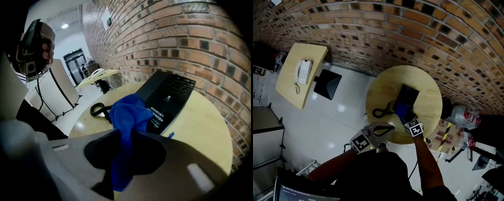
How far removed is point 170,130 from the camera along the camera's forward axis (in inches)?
4.72

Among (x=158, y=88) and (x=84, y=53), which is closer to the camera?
(x=158, y=88)

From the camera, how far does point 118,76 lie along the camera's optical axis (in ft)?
3.376

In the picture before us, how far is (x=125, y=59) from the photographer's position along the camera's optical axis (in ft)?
2.033

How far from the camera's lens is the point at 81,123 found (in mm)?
193

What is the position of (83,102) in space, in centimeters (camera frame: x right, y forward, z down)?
(-150.2, 185.3, 7.6)

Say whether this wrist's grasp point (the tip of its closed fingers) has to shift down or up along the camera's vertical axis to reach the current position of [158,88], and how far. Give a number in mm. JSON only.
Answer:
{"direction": "up", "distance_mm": 82}

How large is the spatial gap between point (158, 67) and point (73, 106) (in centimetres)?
251.1

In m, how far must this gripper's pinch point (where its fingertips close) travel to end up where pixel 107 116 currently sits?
0.091

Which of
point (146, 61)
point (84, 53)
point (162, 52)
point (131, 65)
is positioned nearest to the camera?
point (162, 52)

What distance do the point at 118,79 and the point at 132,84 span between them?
803 millimetres

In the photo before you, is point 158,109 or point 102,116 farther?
point 102,116

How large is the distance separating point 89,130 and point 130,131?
0.501ft

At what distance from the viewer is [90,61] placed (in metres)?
2.662

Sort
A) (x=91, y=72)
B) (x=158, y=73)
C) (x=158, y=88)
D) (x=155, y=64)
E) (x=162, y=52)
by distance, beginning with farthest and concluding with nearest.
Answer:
(x=91, y=72) > (x=155, y=64) > (x=162, y=52) > (x=158, y=73) > (x=158, y=88)

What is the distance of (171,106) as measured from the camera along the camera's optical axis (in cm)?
9.8

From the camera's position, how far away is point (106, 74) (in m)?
0.764

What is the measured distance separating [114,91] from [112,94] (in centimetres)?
2.9

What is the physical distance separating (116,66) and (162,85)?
0.949 m

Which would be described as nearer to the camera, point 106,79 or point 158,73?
point 158,73

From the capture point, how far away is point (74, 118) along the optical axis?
1270mm

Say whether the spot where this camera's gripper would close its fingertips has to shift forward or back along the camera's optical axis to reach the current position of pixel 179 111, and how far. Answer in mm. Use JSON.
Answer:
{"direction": "back", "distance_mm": 22}

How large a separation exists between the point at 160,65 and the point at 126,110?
40.4 centimetres

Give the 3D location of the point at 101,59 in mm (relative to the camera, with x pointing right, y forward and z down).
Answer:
(-698, 1442, -1199)

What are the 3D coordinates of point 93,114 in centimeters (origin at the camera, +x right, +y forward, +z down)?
(-12.3, 20.3, 5.2)

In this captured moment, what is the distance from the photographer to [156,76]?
0.520ft

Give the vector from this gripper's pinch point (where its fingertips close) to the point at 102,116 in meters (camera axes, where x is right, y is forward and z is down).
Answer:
(-0.079, 0.099, 0.005)
